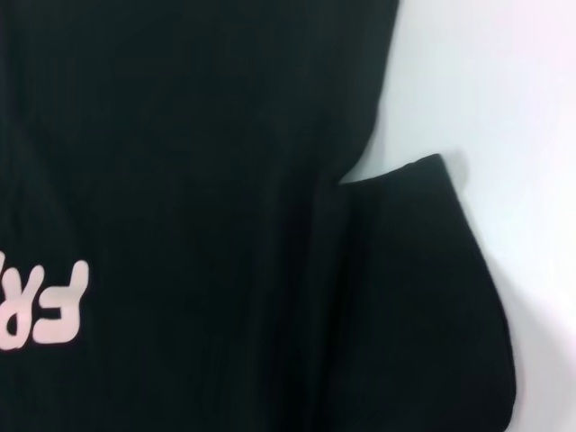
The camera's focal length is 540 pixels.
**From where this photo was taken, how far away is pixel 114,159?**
0.334 m

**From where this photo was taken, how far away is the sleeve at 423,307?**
0.227 m

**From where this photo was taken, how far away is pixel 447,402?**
0.212 m

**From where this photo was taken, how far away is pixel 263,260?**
0.267 m

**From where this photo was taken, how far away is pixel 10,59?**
0.416 m

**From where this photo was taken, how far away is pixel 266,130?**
0.291 m

